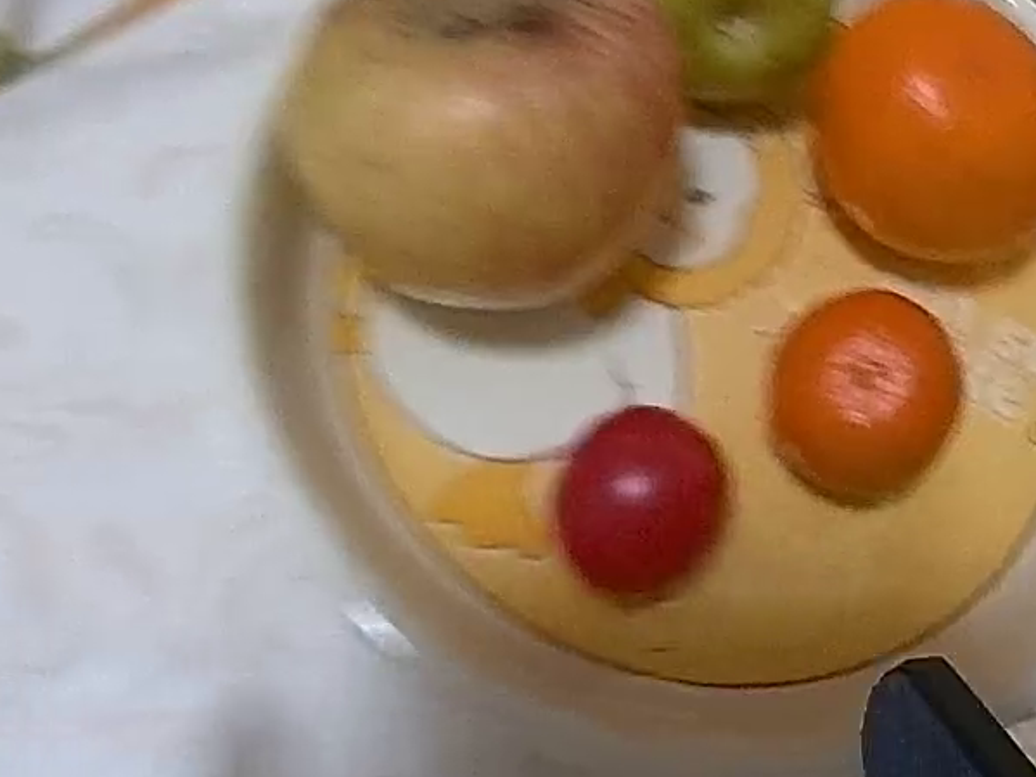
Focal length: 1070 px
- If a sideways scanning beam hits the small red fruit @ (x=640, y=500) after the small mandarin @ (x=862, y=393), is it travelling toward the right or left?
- left
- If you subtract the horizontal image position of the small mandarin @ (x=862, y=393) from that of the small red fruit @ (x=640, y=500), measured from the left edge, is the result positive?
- no
